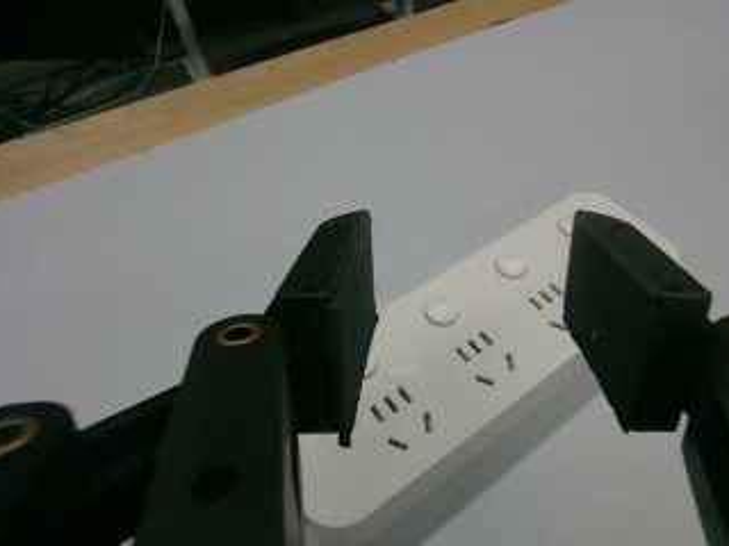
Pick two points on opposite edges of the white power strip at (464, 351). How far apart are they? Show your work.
Physical size ≈ 7.0 cm
Opposite edges: (416, 291), (518, 419)
Apparent size = √((518 − 416)² + (419 − 291)²) = 164 px
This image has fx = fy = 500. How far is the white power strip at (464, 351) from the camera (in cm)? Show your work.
Depth = focal length × physical size / apparent size = 500 × 7.0 / 164 = 21.3 cm
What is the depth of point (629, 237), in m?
0.095
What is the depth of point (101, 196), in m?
0.311
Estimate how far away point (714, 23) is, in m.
0.457
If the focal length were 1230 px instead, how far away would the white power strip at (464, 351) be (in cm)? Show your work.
Depth = focal length × physical size / apparent size = 1230 × 7.0 / 164 = 52.5 cm
